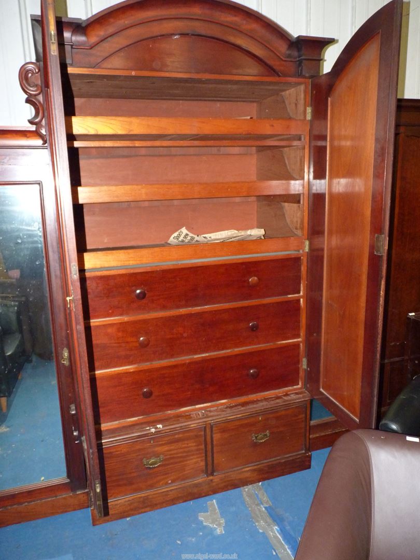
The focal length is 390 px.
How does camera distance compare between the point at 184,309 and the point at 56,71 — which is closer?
the point at 56,71

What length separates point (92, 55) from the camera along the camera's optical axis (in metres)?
1.52

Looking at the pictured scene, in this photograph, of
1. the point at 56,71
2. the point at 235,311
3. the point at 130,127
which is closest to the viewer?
the point at 56,71

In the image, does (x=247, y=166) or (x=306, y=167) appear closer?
(x=306, y=167)

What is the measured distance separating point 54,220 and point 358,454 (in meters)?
1.44

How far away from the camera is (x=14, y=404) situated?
70.5 inches

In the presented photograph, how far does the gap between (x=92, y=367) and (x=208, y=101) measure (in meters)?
1.43

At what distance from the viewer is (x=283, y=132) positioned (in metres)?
1.79

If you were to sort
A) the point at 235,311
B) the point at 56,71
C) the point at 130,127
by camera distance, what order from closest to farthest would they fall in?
the point at 56,71, the point at 130,127, the point at 235,311

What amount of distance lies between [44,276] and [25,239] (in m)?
0.17

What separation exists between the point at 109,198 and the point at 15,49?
0.83 meters

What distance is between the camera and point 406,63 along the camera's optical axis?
241 centimetres

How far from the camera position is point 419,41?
2.39 metres

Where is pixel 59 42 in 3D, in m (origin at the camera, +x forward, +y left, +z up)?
(1.48, 0.56, 0.89)

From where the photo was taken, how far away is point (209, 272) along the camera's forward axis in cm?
179

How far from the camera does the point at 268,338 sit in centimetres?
197

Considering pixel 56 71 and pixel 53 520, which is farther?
pixel 53 520

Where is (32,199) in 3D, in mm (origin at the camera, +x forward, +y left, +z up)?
(1651, 745, 336)

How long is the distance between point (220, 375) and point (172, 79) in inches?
53.1

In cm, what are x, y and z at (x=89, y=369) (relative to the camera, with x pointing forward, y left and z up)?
(171, 52, -39)

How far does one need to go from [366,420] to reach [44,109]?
176 cm

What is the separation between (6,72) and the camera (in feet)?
5.71

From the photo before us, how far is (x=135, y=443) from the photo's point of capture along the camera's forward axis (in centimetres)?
180
